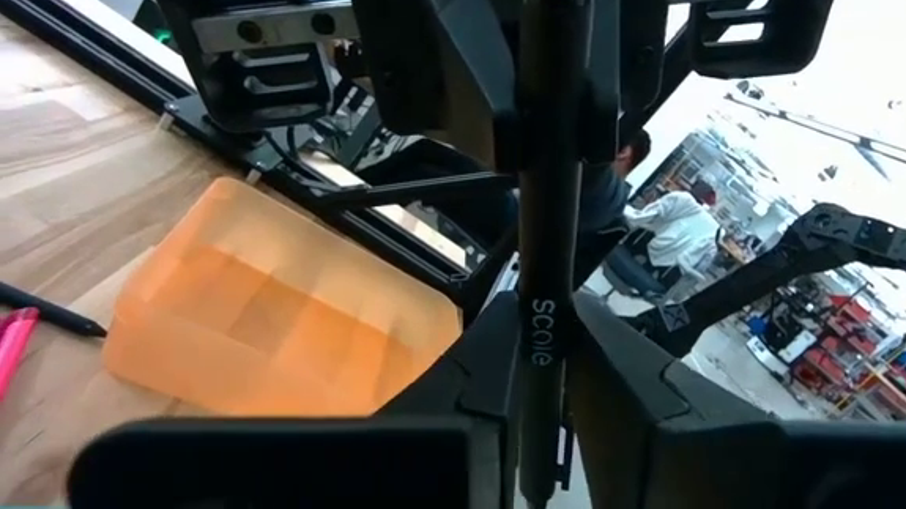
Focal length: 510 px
Is the thin black stick seen at (48, 315) beyond where the jaws end up after a 7.3 centimetres advance along their pointing direction?

Yes.

